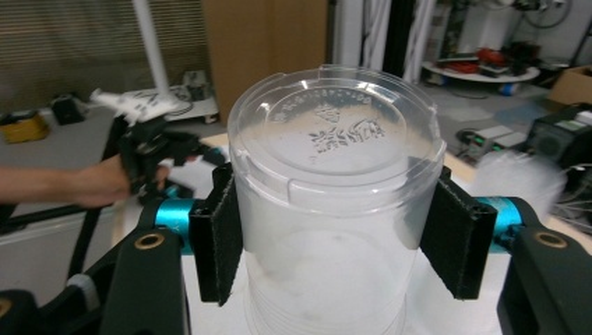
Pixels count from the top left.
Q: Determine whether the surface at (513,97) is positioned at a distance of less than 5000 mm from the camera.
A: yes
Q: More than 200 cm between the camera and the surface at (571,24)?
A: yes
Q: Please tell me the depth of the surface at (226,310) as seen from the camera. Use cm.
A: around 31.7 cm
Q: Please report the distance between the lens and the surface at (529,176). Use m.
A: around 0.194 m
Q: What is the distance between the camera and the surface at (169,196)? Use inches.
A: around 14.2 in
